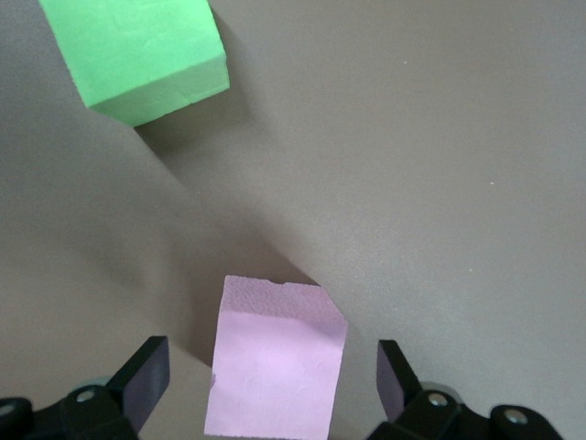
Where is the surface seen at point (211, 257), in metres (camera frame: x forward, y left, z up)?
(0.212, 0.050, -0.020)

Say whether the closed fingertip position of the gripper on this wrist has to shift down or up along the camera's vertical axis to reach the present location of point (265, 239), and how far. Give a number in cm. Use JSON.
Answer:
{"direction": "up", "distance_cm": 5.3}

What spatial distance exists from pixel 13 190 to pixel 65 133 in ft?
0.139

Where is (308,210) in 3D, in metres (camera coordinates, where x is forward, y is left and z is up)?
(0.216, -0.007, 0.008)

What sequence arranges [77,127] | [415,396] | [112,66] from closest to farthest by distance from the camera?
1. [415,396]
2. [112,66]
3. [77,127]

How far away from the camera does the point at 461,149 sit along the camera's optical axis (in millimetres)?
224

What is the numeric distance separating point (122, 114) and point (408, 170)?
16.2cm

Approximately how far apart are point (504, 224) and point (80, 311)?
10.68 inches

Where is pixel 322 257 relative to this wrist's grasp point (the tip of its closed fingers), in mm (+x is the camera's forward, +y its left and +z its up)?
(56, -27, 42)

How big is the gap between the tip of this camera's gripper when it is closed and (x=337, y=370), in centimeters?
3.0

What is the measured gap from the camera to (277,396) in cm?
16.2

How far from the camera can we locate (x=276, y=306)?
173 millimetres

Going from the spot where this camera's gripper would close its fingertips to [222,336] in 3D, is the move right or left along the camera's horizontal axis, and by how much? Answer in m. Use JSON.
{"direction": "left", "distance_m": 0.022}

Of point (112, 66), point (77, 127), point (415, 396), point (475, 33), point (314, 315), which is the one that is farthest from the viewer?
point (475, 33)

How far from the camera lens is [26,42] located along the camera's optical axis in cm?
18.5

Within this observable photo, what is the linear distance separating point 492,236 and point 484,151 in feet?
0.185

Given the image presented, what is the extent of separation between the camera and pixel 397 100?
0.214 meters

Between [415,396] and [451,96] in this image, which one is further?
[451,96]

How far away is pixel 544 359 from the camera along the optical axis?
25.2 cm

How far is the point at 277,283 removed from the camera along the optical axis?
0.214 meters

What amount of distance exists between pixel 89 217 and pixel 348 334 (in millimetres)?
171

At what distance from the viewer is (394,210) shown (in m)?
0.223

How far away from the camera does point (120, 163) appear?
0.198 m

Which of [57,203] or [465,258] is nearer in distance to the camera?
[57,203]

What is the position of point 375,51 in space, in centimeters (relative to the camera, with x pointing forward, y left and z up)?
(20.9, -4.7, 10.2)

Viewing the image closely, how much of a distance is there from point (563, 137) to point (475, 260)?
99 millimetres

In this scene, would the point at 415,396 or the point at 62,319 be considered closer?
the point at 415,396
